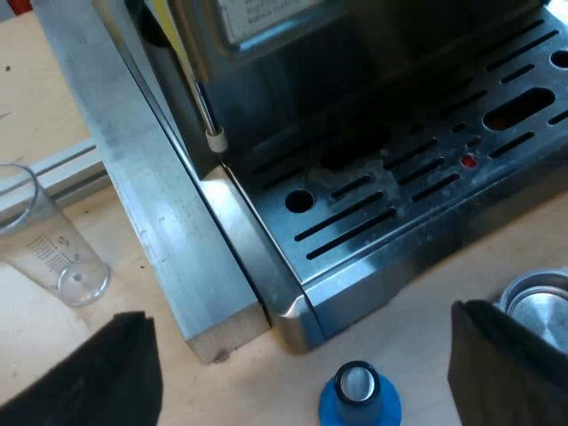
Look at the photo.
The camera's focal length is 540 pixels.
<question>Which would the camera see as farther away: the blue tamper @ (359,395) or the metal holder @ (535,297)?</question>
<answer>the metal holder</answer>
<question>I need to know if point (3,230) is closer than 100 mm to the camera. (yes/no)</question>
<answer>no</answer>
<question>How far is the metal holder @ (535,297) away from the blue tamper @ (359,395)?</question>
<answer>approx. 139 mm</answer>
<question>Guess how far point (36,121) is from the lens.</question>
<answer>approx. 504 mm</answer>
